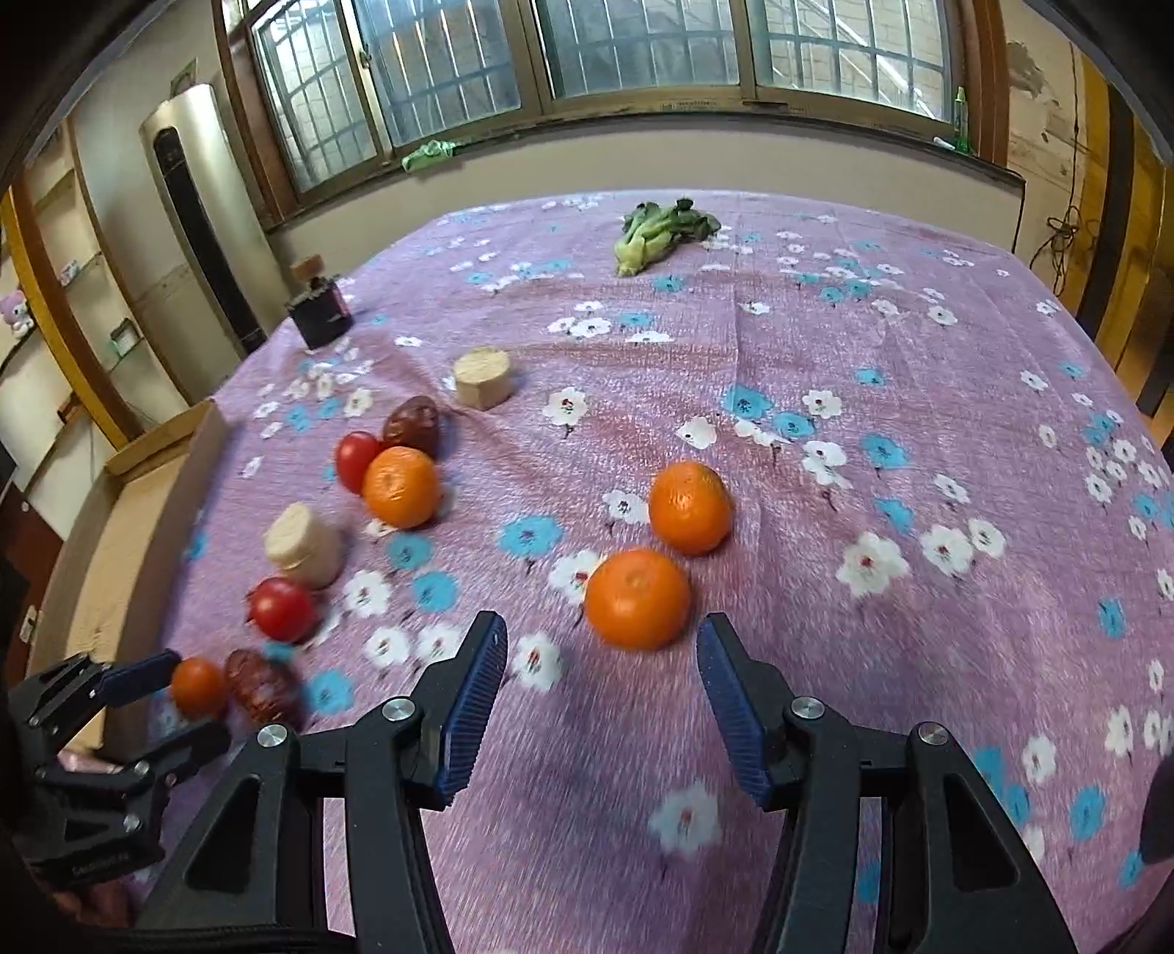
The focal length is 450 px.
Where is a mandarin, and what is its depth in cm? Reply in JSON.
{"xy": [637, 598], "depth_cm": 13.5}
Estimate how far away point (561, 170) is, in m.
1.03
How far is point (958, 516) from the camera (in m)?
0.15
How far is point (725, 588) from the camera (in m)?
0.15
